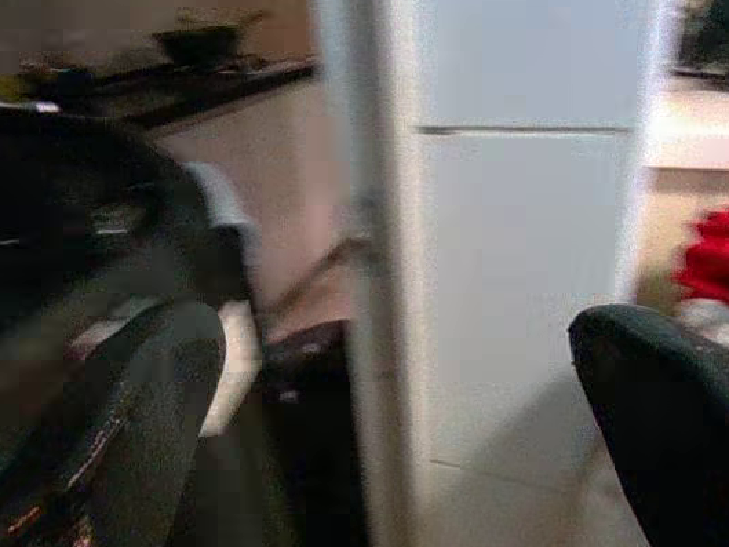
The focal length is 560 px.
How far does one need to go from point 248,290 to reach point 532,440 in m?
0.258

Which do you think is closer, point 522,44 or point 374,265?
point 522,44

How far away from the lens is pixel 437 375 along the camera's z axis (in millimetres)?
439

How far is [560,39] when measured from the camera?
0.295 meters

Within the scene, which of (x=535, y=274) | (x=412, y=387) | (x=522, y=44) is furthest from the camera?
(x=412, y=387)

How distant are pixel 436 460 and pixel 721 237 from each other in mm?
282

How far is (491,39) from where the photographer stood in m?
0.306

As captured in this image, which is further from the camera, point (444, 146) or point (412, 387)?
point (412, 387)

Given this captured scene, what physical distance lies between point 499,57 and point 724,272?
7.04 inches

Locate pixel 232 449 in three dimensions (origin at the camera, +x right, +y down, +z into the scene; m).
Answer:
(-0.075, 0.100, 0.315)

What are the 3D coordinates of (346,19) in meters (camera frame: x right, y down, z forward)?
(-0.010, -0.145, 0.319)

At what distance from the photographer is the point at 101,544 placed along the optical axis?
62 mm

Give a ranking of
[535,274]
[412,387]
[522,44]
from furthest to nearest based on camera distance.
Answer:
[412,387], [535,274], [522,44]

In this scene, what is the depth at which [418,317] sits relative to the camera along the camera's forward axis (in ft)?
1.360

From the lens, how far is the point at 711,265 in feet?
1.085

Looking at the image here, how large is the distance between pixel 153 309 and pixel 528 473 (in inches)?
17.05

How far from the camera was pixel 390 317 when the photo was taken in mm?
420

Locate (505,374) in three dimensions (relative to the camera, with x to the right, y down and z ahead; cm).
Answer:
(10.4, 7.4, 41.5)

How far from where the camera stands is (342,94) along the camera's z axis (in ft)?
1.117

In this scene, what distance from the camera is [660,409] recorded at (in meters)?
0.076

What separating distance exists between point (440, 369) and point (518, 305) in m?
0.088

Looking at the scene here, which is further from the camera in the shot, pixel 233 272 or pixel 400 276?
pixel 400 276

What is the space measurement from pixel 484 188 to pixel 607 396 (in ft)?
0.891
